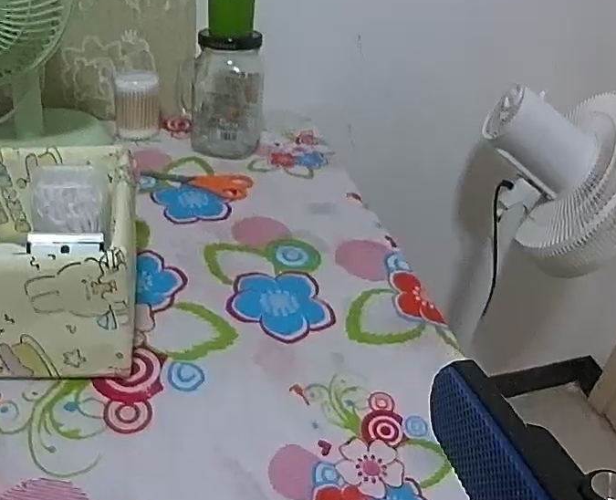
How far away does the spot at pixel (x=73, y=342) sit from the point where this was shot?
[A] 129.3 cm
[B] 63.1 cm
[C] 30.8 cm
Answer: C
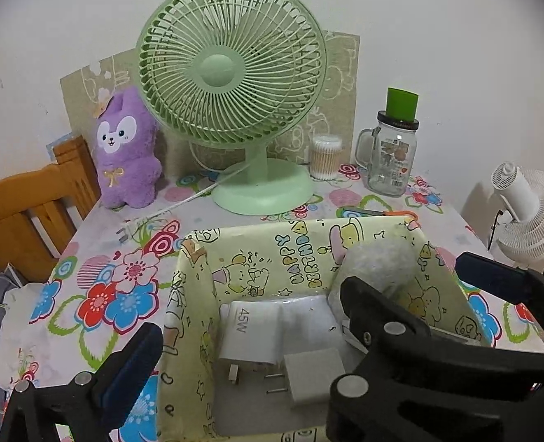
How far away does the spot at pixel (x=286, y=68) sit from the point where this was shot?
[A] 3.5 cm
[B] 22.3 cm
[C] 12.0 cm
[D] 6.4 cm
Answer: B
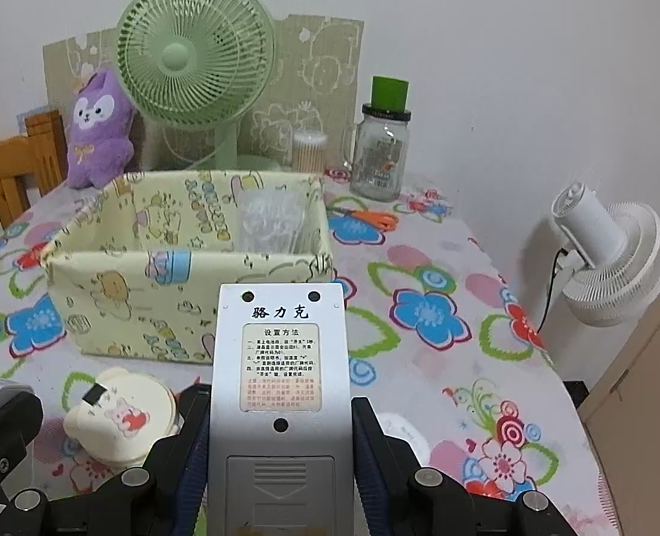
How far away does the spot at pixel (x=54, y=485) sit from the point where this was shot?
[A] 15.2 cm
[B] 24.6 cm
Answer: A
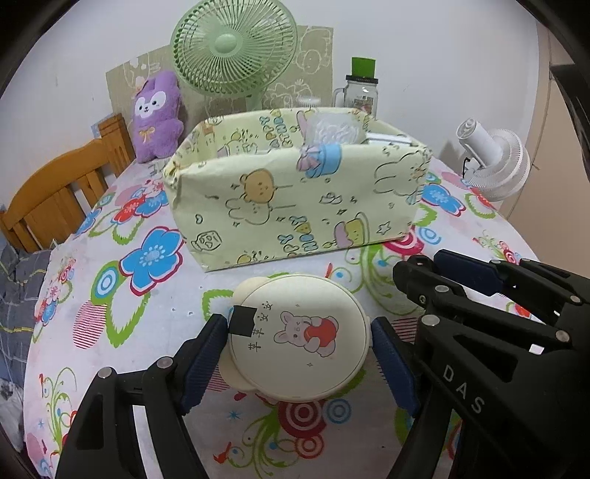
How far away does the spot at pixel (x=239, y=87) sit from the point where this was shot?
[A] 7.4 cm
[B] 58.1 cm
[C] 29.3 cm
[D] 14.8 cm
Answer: C
